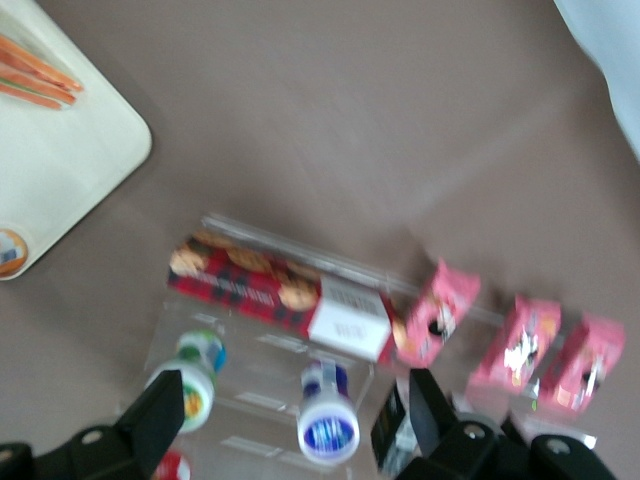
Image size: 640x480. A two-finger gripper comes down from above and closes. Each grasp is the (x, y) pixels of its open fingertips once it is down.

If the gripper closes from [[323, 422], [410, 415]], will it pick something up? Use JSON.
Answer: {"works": false, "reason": "finger_hits_object"}

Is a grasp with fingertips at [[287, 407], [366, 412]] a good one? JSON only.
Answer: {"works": true}

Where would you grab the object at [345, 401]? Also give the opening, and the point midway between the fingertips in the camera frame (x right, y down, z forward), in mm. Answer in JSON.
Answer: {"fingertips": [[288, 418], [365, 409]], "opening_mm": 75, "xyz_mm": [3, 165, 366]}

